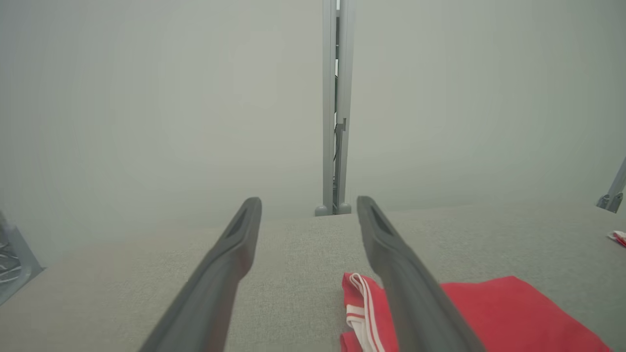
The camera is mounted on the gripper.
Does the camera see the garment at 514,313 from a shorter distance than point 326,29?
yes
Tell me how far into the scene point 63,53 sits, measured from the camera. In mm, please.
522 millimeters
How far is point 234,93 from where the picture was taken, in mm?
597 millimeters
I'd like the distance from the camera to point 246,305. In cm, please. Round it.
26 centimeters
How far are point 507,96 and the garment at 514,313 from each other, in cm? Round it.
68 centimeters
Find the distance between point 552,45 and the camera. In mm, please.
616 millimeters
